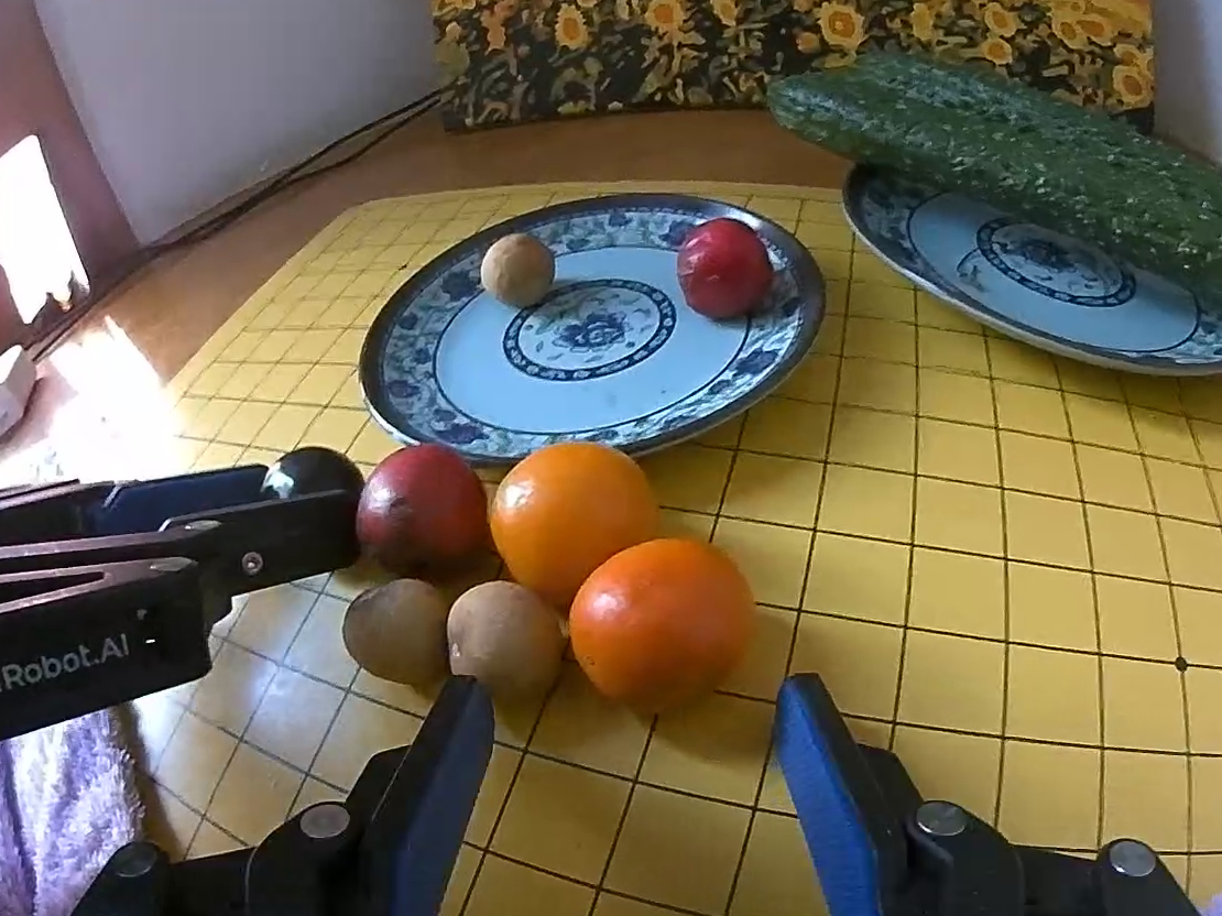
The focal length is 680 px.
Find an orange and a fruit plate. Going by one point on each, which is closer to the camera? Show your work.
Orange: at (664, 618), depth ≈ 11.5 cm
Fruit plate: at (614, 363), depth ≈ 19.8 cm
Comparison: 11.5 < 19.8
Closer: orange
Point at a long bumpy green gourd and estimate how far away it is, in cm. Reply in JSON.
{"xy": [1073, 170], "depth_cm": 17.3}
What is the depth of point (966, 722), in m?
0.12
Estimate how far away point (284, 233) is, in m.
0.35
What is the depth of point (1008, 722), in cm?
11.8
